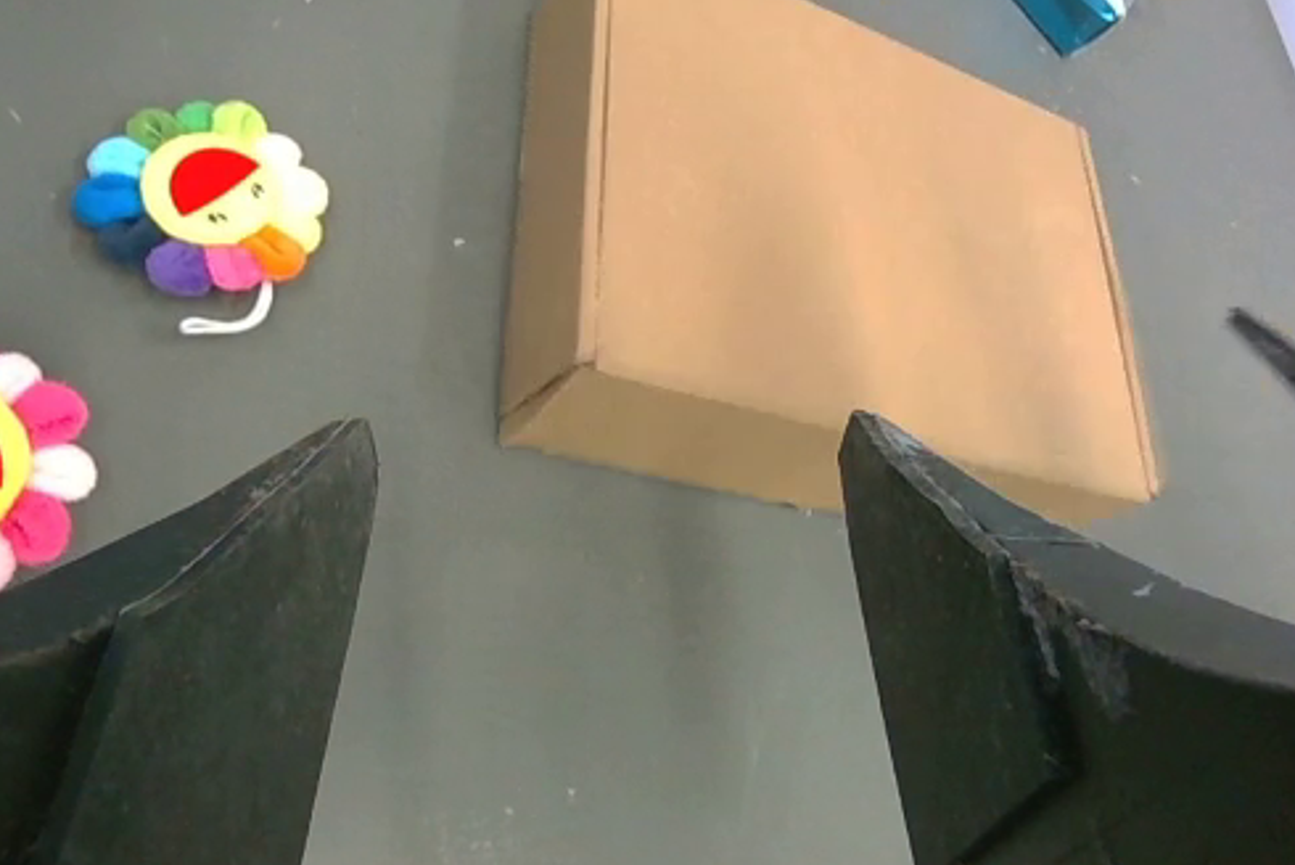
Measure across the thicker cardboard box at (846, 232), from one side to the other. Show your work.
Real span ≈ 19.3 cm
Edge pixels: (822, 505), (864, 31)
Span in pixels = √((864 − 822)² + (505 − 31)²) = 476 px
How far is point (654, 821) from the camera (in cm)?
32.5
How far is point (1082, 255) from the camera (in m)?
0.446
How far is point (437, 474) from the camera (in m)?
0.333
